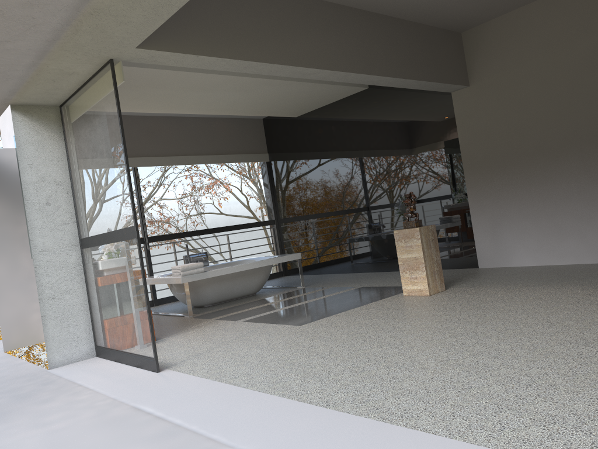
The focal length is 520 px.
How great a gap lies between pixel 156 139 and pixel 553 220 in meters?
5.88

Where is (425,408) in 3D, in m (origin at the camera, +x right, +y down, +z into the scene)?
(0.57, 0.85, 2.34)

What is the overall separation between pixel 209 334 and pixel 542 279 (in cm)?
335

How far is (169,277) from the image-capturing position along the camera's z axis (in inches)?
257

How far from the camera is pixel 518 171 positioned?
20.4 feet

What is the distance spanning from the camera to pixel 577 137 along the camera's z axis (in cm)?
567

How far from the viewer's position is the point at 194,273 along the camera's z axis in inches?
252

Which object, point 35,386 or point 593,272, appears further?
point 593,272

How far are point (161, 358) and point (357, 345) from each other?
1.65 metres

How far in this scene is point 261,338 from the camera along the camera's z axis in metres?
4.39

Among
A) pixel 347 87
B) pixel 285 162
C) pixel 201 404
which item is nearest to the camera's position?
pixel 201 404

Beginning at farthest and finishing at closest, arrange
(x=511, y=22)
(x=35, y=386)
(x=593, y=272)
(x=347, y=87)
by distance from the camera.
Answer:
(x=347, y=87)
(x=511, y=22)
(x=593, y=272)
(x=35, y=386)

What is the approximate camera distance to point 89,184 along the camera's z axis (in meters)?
6.71

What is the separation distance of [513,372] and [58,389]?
307 cm

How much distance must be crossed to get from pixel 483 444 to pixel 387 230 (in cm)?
597

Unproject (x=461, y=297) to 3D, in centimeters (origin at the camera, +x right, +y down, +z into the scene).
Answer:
(154, 74, 489)

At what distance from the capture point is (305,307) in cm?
572

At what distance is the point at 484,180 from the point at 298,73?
9.88 ft

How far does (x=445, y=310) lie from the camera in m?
4.39

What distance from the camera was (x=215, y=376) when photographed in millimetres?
3411

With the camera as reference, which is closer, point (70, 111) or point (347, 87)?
point (70, 111)

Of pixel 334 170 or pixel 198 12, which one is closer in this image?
pixel 198 12

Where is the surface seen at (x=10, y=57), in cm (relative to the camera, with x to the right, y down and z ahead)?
(-194, -109, 349)
